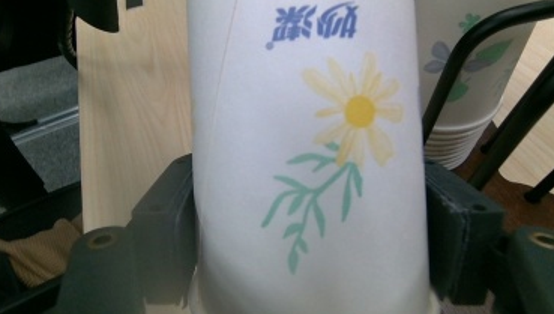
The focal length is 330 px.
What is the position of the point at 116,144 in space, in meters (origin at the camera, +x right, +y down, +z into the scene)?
(-0.130, -0.010, 0.263)

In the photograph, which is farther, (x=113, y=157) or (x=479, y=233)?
(x=113, y=157)

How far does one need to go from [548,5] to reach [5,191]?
0.563 meters

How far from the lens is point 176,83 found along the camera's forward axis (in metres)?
0.299

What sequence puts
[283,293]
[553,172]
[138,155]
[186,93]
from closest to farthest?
[283,293], [553,172], [138,155], [186,93]

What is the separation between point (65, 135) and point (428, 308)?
56.01 inches

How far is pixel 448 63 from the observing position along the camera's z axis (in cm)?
12.8

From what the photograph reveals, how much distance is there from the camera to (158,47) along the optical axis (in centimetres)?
33.4

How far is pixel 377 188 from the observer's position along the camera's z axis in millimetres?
53

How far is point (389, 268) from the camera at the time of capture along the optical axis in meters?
0.054

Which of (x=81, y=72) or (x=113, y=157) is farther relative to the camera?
(x=81, y=72)

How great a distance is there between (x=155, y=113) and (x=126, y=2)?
208 mm

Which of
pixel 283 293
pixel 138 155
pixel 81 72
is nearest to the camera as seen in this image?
pixel 283 293

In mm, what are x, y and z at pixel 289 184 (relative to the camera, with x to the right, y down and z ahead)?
(2, 4, 52)

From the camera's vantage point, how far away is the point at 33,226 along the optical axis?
398mm

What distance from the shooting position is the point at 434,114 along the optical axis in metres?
0.149

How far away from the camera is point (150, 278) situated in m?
0.061

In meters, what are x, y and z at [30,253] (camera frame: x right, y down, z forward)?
(-0.232, 0.091, 0.304)

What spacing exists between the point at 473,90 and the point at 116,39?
0.346 m

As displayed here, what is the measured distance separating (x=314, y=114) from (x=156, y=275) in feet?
0.137

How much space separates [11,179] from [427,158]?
19.48 inches

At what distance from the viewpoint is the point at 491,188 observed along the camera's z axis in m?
0.198

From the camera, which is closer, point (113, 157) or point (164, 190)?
point (164, 190)
